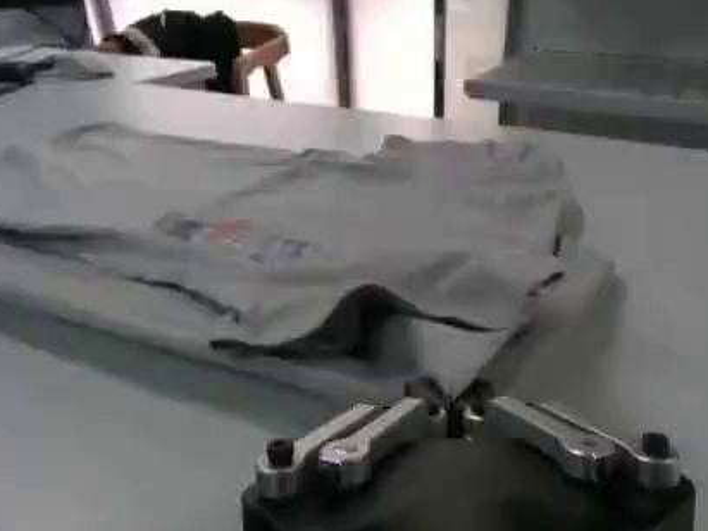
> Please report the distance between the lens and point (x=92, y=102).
Roughly 849 mm.
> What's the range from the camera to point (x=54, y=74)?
Roughly 1025 mm.
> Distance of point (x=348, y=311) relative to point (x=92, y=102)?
Roughly 720 mm.
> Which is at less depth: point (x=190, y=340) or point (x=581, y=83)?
Point (x=190, y=340).
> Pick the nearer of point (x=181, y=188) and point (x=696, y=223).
Point (x=696, y=223).
